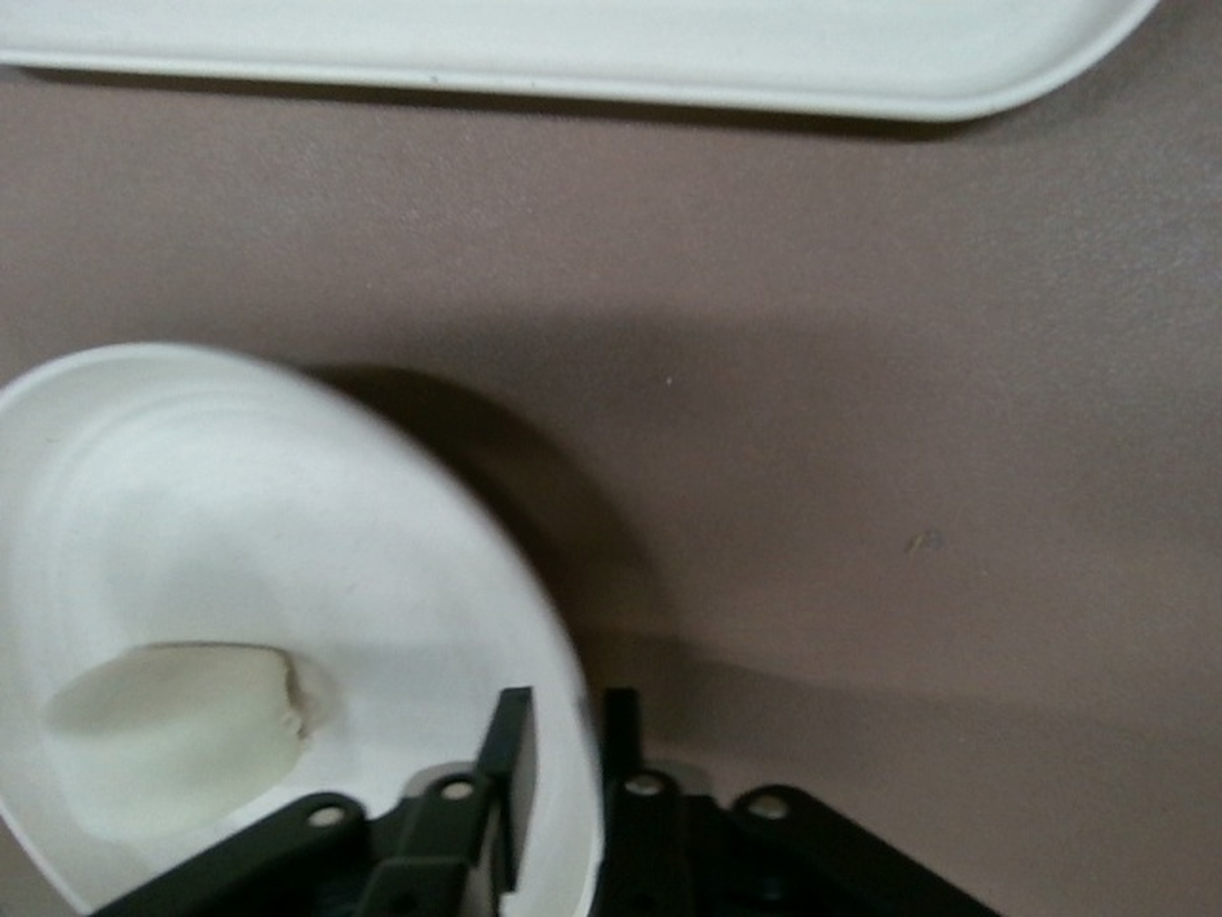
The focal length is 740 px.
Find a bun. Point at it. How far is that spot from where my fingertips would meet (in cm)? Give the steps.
Where the fingertips would meet: pixel (567, 730), depth ≈ 16.4 cm
Bun: pixel (172, 717), depth ≈ 17.7 cm
Ahead = object depth - fingertip depth = 17.7 - 16.4 = 1.3 cm
Right of the fingertips ≈ -9.6 cm
Down from the fingertips ≈ 0.2 cm
Distance = √(ahead² + right² + down²) = √(1.3² + (-9.6)² + 0.2²) = 9.7 cm
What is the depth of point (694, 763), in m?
0.182
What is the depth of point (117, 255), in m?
0.205
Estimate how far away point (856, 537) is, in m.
0.161
